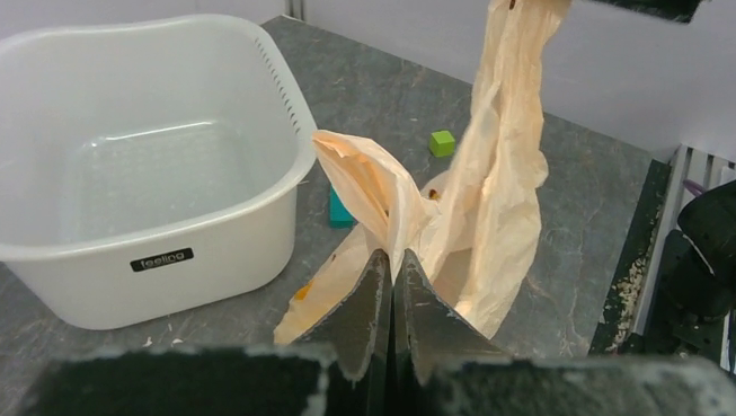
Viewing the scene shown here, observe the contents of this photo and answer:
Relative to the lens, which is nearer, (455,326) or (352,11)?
(455,326)

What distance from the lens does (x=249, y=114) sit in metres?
0.617

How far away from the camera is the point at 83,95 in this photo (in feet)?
1.935

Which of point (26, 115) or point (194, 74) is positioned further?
point (194, 74)

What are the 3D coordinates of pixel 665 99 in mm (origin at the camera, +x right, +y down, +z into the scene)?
(433, -157, 676)

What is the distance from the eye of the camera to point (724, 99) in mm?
632

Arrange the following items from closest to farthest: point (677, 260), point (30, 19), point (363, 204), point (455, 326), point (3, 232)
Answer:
point (455, 326), point (363, 204), point (3, 232), point (677, 260), point (30, 19)

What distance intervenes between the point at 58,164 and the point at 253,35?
265 millimetres

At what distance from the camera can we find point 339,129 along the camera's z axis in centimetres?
68.7

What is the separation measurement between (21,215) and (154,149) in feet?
0.627

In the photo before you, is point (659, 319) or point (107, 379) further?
point (659, 319)

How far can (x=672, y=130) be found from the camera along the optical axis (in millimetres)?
696

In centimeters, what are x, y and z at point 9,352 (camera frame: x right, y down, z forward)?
(-30.8, 12.5, 44.2)

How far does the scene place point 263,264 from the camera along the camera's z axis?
462mm

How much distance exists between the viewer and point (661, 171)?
0.676m

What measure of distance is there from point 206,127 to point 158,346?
313mm

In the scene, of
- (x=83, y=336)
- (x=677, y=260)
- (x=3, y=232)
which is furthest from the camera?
(x=677, y=260)

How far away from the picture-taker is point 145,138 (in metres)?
0.643

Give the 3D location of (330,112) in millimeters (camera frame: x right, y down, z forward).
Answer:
(-53, -140, 715)

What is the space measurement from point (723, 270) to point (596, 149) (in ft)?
1.034

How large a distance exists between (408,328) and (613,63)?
73.6 centimetres

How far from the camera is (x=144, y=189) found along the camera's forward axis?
582 millimetres

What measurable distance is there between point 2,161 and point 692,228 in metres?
0.637
